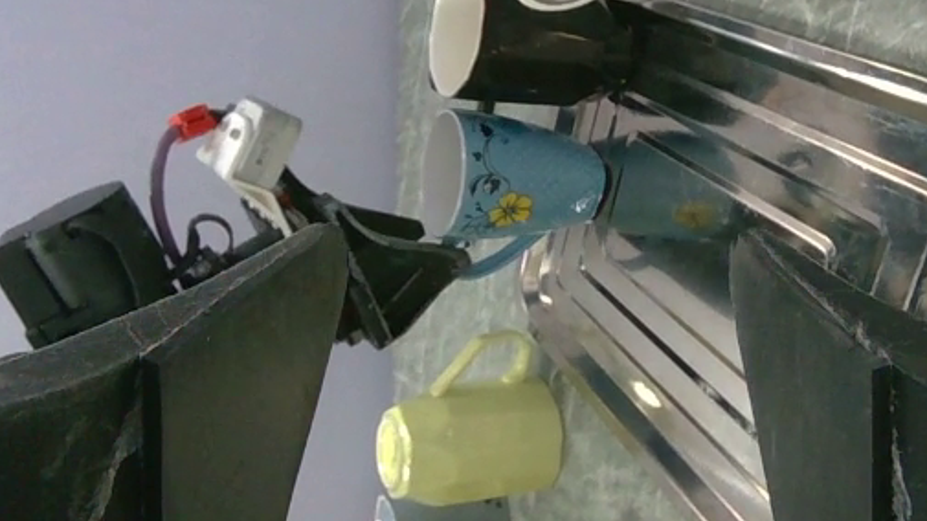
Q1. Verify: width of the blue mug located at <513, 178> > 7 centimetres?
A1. yes

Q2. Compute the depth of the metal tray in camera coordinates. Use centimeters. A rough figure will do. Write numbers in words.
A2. forty centimetres

